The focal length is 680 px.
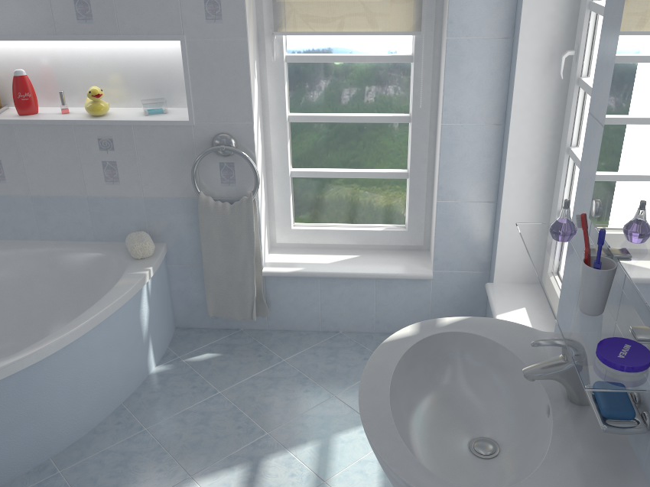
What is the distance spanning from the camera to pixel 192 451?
2487mm

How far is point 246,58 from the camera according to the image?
2666 mm

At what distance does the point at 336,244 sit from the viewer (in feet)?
10.5

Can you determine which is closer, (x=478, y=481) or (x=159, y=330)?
(x=478, y=481)

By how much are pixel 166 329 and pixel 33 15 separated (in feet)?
4.60

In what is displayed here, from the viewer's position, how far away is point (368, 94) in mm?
2892

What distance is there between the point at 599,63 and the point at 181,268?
210 centimetres

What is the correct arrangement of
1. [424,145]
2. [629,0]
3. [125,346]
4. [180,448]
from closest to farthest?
[629,0] < [180,448] < [125,346] < [424,145]

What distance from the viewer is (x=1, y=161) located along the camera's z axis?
2.94 meters

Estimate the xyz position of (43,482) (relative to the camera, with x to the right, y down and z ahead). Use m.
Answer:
(-0.98, 0.83, 2.37)

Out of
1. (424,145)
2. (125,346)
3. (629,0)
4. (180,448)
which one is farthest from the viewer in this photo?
(424,145)

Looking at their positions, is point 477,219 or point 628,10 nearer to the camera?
point 628,10

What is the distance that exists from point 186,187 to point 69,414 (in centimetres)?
103

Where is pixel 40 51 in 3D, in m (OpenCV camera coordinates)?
(-1.21, -0.82, 2.92)

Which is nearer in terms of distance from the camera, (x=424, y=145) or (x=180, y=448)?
(x=180, y=448)

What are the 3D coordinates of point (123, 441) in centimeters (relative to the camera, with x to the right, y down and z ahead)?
(-75, 74, 254)

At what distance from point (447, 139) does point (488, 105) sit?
204 mm

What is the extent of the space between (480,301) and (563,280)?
175 cm

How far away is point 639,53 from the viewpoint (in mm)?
1267

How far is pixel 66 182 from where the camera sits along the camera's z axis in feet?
9.72

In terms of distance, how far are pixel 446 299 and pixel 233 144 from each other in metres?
1.17

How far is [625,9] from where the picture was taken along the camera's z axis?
135cm

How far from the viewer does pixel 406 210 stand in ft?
10.2
